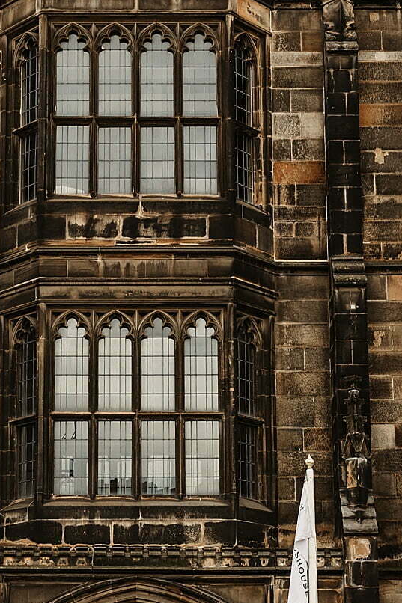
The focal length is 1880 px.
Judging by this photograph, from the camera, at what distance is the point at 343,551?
25.9 m

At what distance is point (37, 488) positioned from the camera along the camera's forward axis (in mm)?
25735

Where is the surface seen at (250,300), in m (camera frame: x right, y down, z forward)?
(0.70, -0.02, 26.66)

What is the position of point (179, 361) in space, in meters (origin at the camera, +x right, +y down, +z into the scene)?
(-0.30, 0.84, 26.22)

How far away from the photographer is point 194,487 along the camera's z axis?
26.1 metres

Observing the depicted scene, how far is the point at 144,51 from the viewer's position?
89.3ft

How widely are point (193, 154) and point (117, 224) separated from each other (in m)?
1.55

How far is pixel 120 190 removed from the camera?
26899 mm

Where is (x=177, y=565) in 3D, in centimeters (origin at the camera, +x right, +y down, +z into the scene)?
(-33, 357, 2569)

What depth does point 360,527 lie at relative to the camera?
1013 inches

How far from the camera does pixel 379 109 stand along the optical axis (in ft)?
91.4

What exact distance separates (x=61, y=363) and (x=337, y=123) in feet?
17.5

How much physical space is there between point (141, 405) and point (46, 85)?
480cm

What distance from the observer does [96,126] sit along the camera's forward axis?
26.9m

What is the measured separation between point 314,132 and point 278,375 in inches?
144

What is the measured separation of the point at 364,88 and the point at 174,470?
252 inches

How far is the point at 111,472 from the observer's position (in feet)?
85.6

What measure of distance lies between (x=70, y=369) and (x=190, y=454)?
2037 mm
